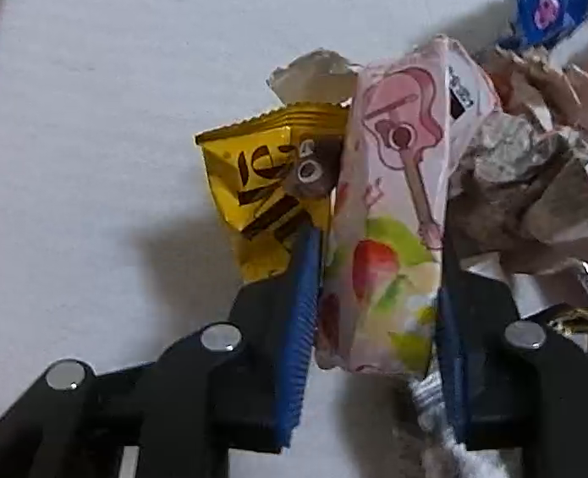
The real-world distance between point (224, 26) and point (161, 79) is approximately 1.5 inches.
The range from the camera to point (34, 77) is 8.1 inches.
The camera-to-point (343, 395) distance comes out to 7.5 inches.
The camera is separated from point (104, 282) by 7.6 inches.
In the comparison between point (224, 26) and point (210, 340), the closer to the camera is point (210, 340).
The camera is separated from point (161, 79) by 8.3 inches.
